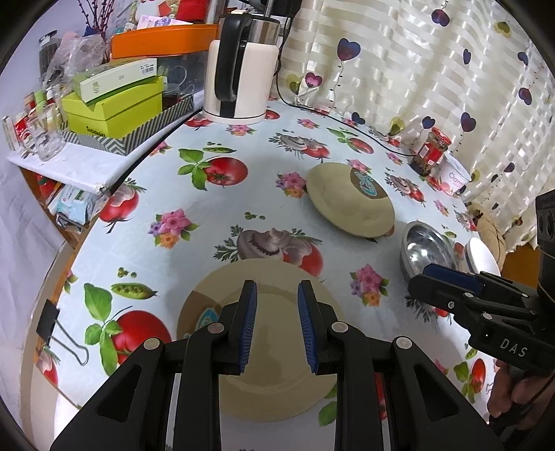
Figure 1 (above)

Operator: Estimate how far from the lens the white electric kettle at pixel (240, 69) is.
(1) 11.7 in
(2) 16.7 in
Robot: 1
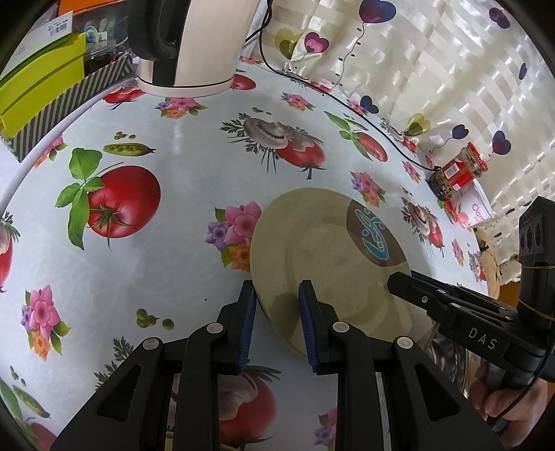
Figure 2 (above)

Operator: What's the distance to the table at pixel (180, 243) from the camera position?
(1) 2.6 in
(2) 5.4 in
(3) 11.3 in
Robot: 2
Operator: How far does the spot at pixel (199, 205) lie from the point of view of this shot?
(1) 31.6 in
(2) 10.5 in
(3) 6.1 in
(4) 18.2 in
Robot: 3
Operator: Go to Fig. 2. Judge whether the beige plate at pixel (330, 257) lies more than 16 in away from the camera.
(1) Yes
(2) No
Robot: 2
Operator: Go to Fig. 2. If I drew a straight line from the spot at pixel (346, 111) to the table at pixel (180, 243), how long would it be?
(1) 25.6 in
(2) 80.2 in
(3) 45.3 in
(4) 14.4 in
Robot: 4
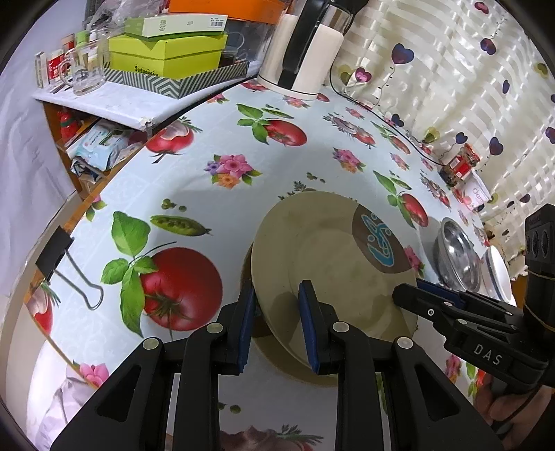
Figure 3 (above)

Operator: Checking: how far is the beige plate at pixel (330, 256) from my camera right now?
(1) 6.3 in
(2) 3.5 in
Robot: 1
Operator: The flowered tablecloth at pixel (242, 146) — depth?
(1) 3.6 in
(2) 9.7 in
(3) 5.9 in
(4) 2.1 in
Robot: 2
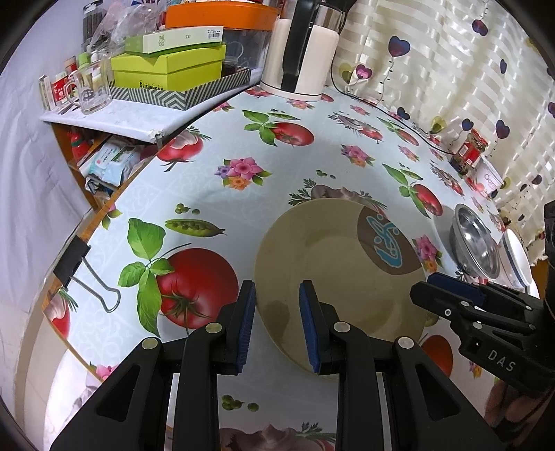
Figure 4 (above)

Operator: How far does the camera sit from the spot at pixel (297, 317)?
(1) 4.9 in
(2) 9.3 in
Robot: 1
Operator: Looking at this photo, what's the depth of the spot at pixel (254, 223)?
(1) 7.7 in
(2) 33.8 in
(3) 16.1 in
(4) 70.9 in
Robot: 1
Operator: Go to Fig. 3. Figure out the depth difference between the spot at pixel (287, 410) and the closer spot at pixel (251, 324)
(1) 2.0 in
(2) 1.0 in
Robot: 2
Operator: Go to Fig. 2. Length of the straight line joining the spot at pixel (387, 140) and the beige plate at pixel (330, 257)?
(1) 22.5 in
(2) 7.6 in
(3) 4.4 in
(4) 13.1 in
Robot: 4
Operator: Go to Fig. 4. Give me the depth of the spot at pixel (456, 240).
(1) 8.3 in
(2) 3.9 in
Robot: 1
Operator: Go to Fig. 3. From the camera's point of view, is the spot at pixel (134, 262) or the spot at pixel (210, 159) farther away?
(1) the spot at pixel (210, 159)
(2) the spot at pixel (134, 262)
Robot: 1
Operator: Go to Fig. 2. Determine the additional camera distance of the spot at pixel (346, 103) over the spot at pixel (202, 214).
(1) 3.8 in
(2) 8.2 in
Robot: 2
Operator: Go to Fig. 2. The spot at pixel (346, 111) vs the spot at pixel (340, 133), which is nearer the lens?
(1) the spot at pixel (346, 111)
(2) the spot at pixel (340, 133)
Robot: 2
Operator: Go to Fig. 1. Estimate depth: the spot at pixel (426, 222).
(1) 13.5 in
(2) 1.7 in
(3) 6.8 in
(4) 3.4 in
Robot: 1
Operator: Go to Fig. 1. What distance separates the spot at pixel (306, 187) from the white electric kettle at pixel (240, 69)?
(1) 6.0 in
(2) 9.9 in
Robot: 2
